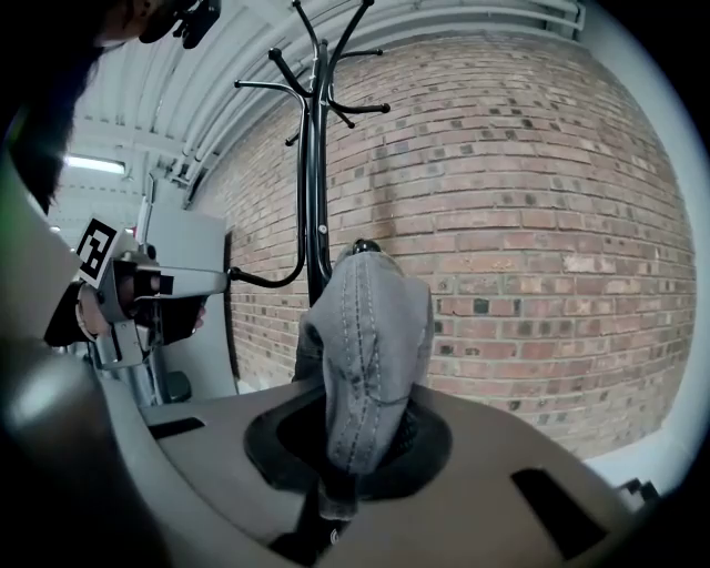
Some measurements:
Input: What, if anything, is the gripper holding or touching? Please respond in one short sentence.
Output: The gripper appears to be touching a grey fabric cap.
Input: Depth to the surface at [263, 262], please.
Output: about 797 mm
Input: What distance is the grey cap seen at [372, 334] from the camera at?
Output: about 69 mm
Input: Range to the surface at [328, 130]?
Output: about 604 mm
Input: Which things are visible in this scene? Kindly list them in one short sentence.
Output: The scene contains a grey cap, a black coat rack, a brick wall, a ceiling light, a person's hand and a device bearing a black-and-white marker.
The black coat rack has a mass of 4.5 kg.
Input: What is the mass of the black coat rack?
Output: The black coat rack has a mass of 4.5 kg.
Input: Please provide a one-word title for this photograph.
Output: Cap
